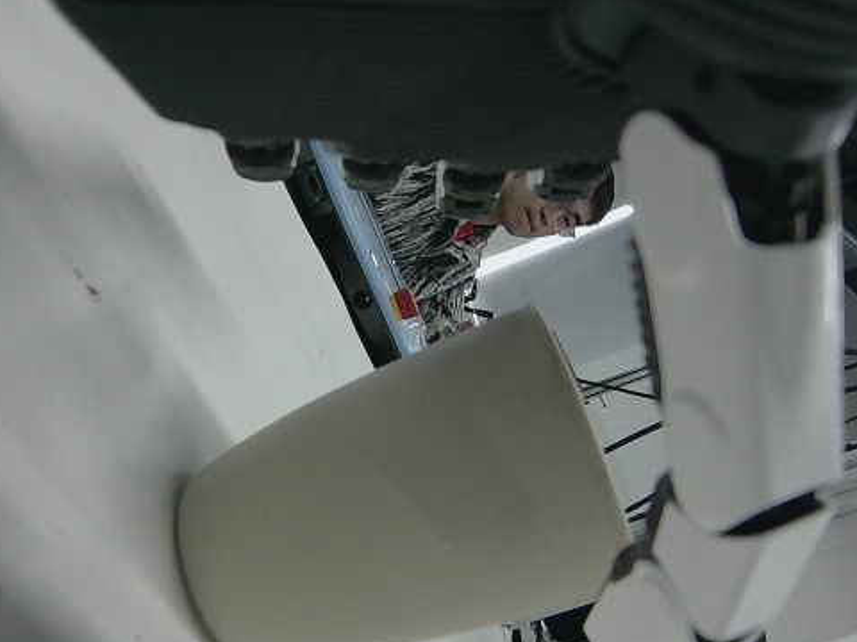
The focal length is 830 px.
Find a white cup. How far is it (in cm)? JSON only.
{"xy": [432, 502], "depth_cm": 16.9}
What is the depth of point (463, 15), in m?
0.072
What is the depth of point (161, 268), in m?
0.256
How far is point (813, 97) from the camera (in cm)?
6.4
